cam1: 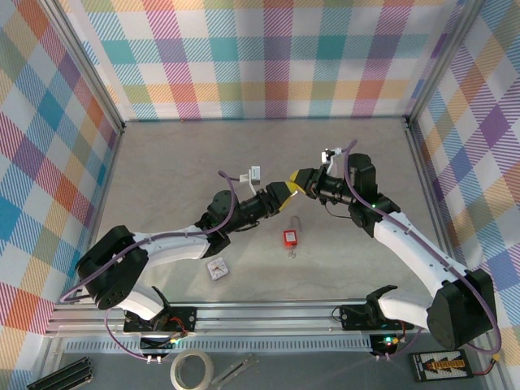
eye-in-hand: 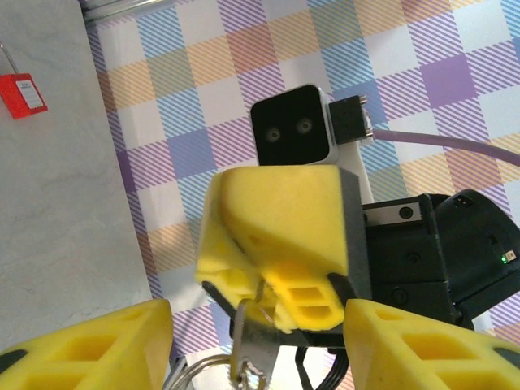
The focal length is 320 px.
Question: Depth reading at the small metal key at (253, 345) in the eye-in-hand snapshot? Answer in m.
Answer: It's roughly 0.102m from the lens.

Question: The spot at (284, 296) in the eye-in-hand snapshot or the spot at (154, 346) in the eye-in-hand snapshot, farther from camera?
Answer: The spot at (284, 296) in the eye-in-hand snapshot is deeper.

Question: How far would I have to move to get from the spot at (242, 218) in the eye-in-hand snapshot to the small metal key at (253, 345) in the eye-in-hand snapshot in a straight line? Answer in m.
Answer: Roughly 0.048m.

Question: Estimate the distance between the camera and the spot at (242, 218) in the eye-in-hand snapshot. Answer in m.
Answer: Around 0.080m.

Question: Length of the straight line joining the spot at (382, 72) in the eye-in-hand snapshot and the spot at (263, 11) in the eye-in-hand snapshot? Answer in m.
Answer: approx 0.275m

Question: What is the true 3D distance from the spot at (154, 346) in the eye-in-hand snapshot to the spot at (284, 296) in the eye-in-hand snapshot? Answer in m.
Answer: roughly 0.041m

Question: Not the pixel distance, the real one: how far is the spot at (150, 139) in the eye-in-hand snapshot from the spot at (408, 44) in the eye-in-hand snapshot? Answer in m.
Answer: Best guess: 0.559m.

